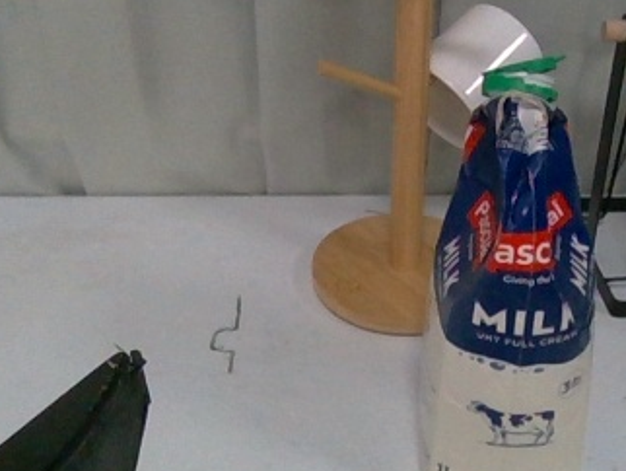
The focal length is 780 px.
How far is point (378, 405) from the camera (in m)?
0.44
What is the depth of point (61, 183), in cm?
61.0
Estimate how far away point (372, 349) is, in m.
0.48
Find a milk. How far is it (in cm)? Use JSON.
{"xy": [514, 302], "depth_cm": 30.0}
